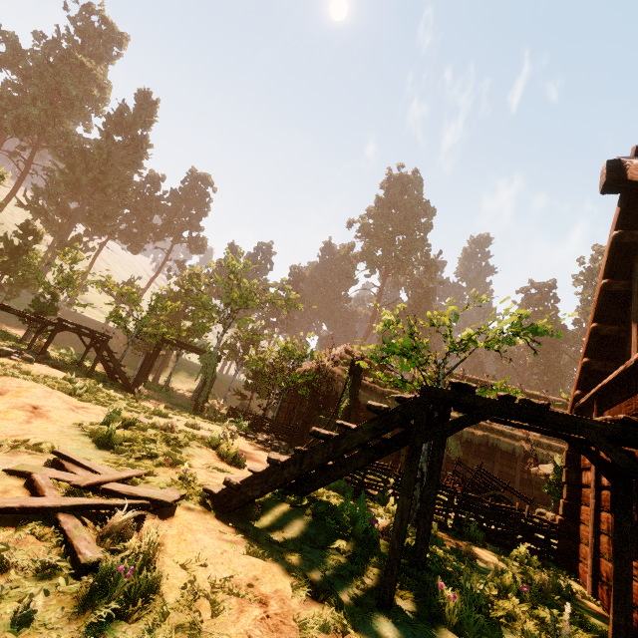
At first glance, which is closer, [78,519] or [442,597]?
[78,519]

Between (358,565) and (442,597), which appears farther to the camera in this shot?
(358,565)

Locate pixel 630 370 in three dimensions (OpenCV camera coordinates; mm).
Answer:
(4959, 817, 5078)

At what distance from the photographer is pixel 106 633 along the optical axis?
76.6 inches

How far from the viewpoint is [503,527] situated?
7.27 meters

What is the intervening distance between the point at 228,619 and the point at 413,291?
62831mm

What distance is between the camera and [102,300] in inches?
2368

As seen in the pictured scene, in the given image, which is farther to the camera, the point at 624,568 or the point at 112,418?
the point at 112,418

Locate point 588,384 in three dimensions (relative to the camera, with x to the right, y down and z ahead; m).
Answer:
(6.59, 1.60, 7.80)

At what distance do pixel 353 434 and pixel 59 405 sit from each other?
24.4 ft

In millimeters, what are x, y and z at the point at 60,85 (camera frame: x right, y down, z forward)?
(-30410, -27480, 37500)

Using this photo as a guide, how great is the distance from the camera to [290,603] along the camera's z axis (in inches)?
105

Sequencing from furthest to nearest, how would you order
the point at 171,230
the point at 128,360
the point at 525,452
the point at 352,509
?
the point at 171,230 → the point at 128,360 → the point at 525,452 → the point at 352,509

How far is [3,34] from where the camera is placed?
121ft

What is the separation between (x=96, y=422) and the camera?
6883mm

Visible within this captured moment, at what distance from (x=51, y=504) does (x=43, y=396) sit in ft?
20.5

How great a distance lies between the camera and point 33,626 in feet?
6.18

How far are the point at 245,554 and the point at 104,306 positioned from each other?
6664cm

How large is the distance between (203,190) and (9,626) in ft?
199

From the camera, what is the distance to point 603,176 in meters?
6.25

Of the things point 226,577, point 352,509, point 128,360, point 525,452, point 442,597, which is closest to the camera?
point 226,577

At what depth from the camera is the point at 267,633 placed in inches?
89.2

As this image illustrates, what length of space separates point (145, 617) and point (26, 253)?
114ft
